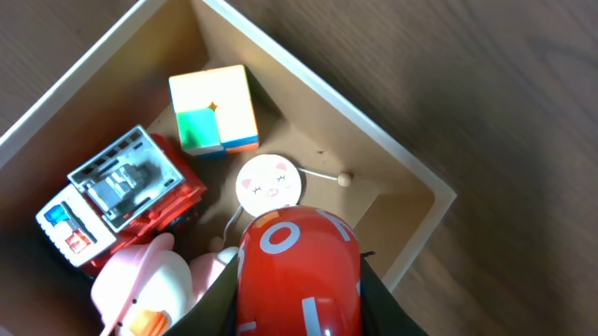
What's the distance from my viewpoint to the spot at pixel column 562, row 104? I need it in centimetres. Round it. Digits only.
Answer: 28
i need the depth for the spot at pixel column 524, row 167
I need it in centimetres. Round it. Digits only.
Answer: 27
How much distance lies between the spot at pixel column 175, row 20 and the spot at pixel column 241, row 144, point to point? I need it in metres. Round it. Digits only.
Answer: 0.08
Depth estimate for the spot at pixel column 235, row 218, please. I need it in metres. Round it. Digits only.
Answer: 0.24
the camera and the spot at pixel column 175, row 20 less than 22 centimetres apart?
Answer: yep
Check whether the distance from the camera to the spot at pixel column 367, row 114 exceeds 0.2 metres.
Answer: yep
